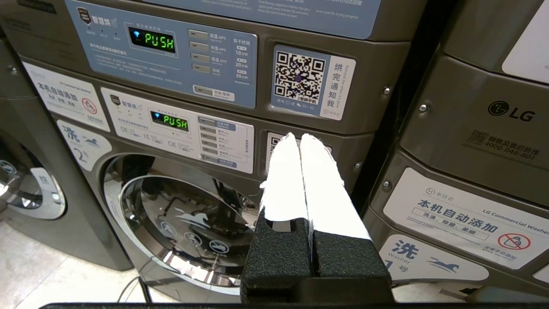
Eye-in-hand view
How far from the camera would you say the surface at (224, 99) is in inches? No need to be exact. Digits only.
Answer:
16
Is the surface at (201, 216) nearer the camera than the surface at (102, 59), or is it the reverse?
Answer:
surface at (102, 59)
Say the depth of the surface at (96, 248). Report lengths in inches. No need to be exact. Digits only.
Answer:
42
